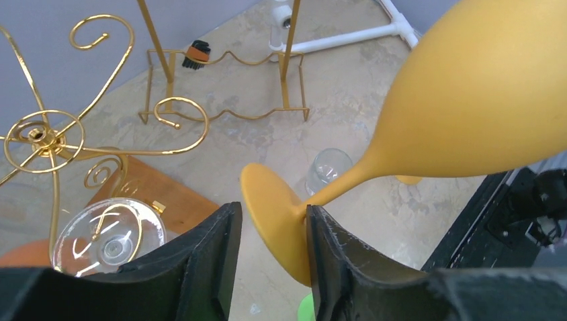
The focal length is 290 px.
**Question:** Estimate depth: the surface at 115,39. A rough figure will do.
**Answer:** 55 centimeters

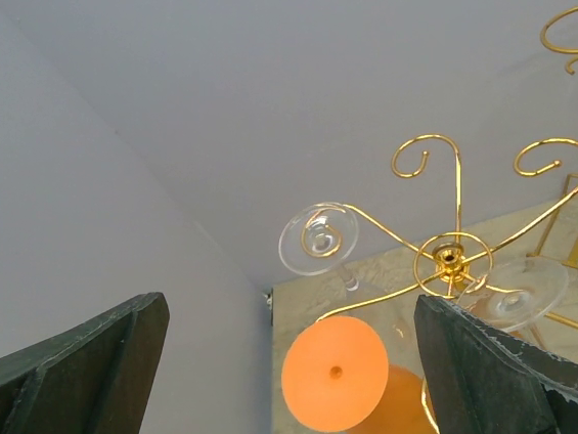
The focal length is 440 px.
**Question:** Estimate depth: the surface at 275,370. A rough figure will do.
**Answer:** 71 centimeters

